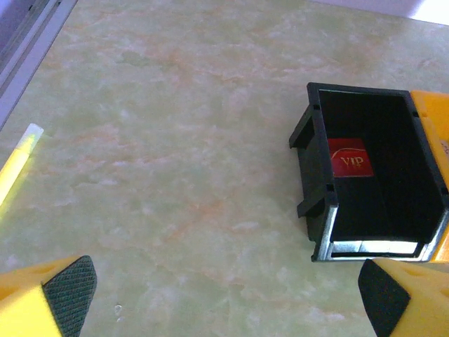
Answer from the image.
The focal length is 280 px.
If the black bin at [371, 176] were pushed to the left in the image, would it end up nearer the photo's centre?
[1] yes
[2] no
1
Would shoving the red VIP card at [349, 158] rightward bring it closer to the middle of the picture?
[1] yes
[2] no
2
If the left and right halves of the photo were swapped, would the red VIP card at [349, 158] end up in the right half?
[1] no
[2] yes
1
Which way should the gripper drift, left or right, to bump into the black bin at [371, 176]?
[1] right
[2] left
1
